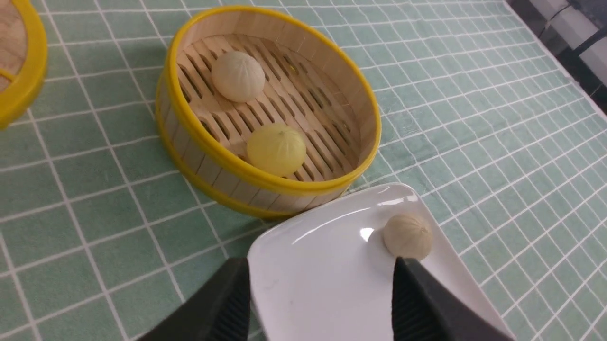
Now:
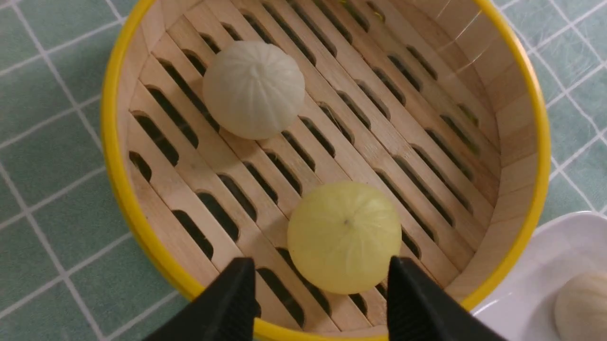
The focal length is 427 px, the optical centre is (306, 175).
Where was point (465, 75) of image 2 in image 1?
[346, 108]
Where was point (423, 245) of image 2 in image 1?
[315, 175]
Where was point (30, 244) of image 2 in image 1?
[91, 126]
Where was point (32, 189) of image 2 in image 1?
[98, 100]
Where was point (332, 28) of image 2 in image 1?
[279, 68]
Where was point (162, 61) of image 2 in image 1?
[188, 56]
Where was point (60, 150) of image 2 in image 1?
[117, 86]
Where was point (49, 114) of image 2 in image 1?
[113, 68]
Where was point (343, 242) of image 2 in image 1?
[278, 142]
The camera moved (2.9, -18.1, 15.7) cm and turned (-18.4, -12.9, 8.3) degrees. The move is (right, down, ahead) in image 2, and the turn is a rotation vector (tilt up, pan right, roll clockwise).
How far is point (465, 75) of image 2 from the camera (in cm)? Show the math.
Match in image 1: (346, 108)
Lens distortion: small
Corrected for the turn = (346, 108) rotated by (18.4, 12.9, -8.3) degrees = (435, -67)
Disparity in y = -67 - 75 = -142 px
Pixels from centre = -67 - 175 = -242 px
Depth = (focal length * move down - pixels from centre * move ahead) / disparity = (427 * (-18.1) - (-242) * 15.7) / (-142) = (-7728.7 - (-3799.4)) / (-142) = -3929.3 / (-142) = 27.7 cm
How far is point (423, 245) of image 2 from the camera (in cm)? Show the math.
Match in image 1: (315, 175)
Lens distortion: small
Corrected for the turn = (315, 175) rotated by (18.4, 12.9, -8.3) degrees = (406, 22)
Disparity in y = 22 - 245 = -223 px
Pixels from centre = 22 - 175 = -153 px
Depth = (focal length * move down - pixels from centre * move ahead) / disparity = (427 * (-18.1) - (-153) * 15.7) / (-223) = (-7728.7 - (-2402.1)) / (-223) = -5326.6 / (-223) = 23.9 cm
